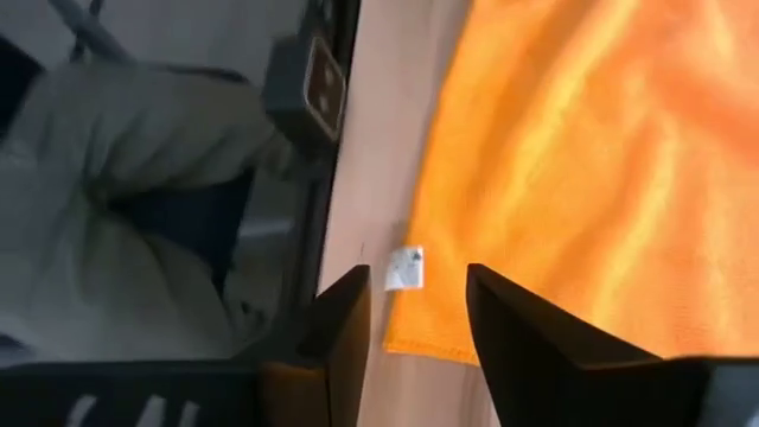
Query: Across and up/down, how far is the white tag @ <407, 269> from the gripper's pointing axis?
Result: Move the gripper 1 millimetre to the left and 42 millimetres down.
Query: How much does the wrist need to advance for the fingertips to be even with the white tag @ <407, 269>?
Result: Around 83 millimetres to go.
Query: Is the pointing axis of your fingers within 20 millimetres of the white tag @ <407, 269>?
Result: nope
